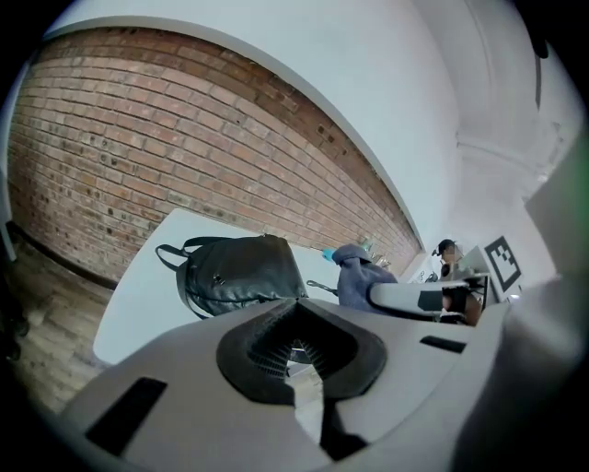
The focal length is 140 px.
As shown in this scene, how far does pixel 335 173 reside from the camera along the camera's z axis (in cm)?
75.0

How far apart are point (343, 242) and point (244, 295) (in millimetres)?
968

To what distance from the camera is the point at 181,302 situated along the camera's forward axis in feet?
0.772

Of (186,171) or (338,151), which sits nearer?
(186,171)

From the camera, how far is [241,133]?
48.7 cm

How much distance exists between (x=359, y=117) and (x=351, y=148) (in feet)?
0.742

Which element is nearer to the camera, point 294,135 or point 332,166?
point 294,135

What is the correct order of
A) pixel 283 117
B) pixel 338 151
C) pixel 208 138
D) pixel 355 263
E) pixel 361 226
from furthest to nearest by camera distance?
pixel 361 226, pixel 338 151, pixel 283 117, pixel 208 138, pixel 355 263

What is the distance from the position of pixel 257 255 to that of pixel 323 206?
584 mm

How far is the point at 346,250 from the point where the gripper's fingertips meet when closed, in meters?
0.104

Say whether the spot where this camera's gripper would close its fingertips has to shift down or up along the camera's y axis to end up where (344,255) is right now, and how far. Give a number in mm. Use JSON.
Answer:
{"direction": "up", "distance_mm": 21}

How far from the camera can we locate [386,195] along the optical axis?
40.43 inches

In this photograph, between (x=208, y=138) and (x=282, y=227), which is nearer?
(x=208, y=138)

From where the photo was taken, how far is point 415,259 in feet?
8.060

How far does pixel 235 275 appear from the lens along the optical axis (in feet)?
0.955

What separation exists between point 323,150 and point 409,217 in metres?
1.187

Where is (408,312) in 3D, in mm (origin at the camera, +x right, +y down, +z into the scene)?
(114, 80, 104)

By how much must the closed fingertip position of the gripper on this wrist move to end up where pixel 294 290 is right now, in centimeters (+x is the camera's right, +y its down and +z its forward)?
(-0.6, 8.0, 19.0)

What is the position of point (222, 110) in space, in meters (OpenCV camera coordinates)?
(-0.286, -0.486, 0.409)

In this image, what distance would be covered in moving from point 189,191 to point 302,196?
0.555m

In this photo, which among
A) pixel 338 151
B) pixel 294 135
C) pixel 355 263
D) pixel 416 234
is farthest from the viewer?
pixel 416 234

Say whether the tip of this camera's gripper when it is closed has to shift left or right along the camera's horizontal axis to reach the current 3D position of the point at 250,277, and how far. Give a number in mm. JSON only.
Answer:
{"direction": "left", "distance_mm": 105}

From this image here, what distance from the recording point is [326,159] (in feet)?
2.251

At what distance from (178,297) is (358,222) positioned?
1.132m

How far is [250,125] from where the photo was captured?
48.5cm

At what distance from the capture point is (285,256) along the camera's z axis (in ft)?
1.310

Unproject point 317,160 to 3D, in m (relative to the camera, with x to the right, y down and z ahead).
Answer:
(0.125, -0.373, 0.675)
